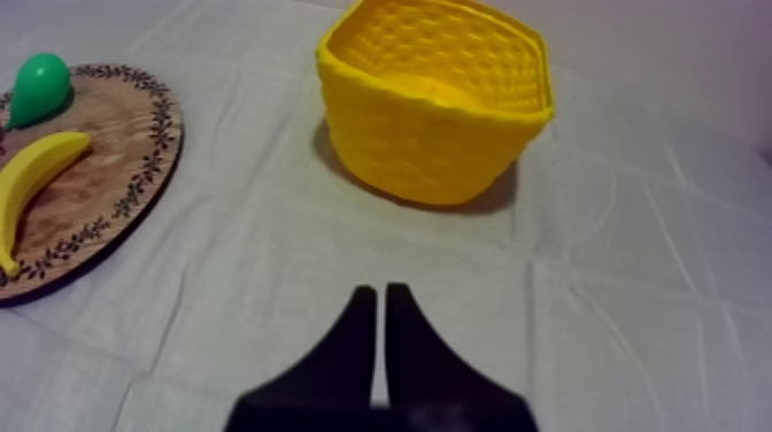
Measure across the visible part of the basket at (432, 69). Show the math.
True size ≈ 17.1 cm
Edge pixels: (325, 102), (552, 102)
Size in the image = 552 - 325 = 227 px
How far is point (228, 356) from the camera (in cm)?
25.1
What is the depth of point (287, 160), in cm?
37.0
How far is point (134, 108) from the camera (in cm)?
36.9
